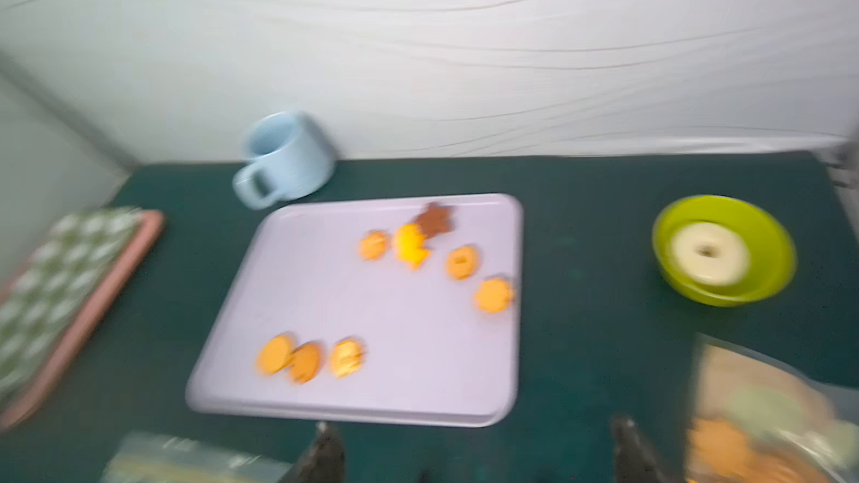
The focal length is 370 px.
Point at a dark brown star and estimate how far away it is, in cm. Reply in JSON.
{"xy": [432, 220], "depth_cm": 49.7}
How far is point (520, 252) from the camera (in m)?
0.461
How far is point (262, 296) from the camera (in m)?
0.494
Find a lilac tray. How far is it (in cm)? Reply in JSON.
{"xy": [436, 375], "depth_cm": 39.6}
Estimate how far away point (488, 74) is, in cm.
47.9
